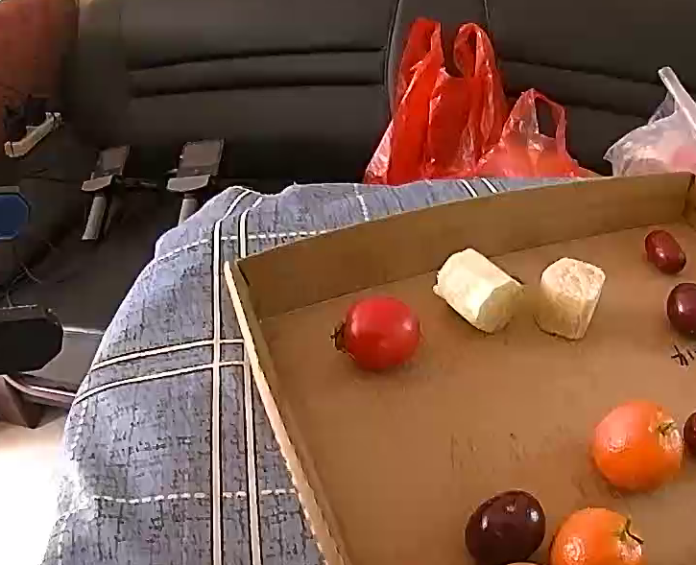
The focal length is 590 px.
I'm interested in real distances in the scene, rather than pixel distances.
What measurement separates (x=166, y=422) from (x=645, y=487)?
0.648 ft

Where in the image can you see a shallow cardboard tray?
[319,498]

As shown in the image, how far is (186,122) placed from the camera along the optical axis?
126.3cm

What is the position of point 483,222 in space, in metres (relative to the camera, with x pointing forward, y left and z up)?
(0.310, -0.071, 0.034)

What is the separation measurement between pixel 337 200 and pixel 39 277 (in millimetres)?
914

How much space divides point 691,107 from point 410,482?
0.800 meters

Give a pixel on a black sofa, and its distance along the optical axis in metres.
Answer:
(539, 33), 1.011 metres

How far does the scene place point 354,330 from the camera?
0.250 m

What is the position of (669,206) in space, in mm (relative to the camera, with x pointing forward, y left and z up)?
(345, -204, 61)

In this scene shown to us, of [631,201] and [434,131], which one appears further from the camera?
[434,131]

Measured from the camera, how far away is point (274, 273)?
0.938 ft

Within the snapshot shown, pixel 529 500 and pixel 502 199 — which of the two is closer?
pixel 529 500

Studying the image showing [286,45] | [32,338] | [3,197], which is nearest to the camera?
[32,338]

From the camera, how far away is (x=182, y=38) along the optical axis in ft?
4.039

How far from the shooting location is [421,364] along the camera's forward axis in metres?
0.261

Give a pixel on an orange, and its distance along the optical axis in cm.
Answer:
(597,555), 15.9 cm

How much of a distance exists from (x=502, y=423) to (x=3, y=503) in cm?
122.3

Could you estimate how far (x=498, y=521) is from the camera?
0.582 feet

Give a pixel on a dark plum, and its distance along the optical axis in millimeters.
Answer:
[506, 529], 175 millimeters

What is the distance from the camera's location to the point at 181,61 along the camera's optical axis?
124.6 cm

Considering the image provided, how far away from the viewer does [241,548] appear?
7.80 inches
